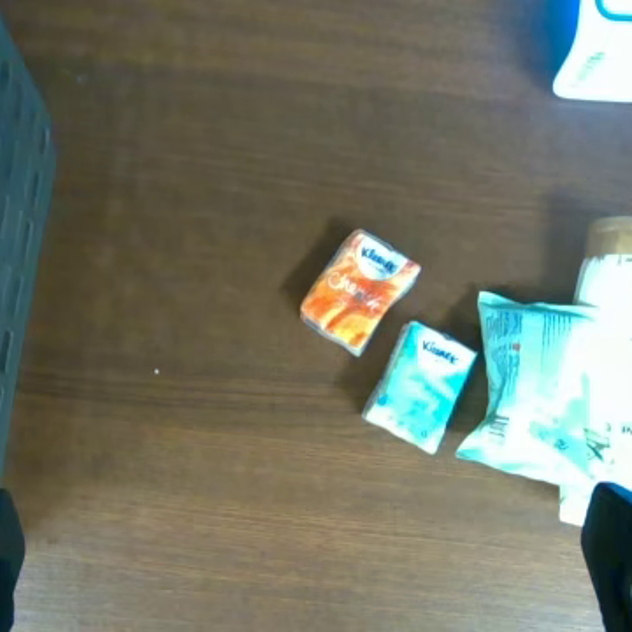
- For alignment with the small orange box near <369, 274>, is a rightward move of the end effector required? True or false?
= true
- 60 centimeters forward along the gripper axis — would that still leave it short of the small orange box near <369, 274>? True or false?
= false
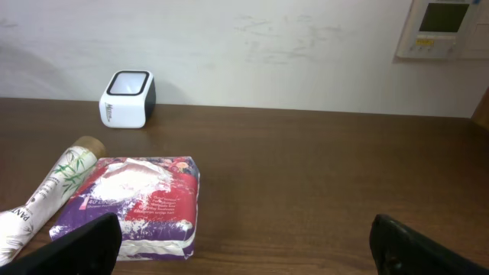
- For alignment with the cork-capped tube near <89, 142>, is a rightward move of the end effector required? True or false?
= false
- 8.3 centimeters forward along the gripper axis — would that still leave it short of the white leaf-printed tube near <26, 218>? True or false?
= true
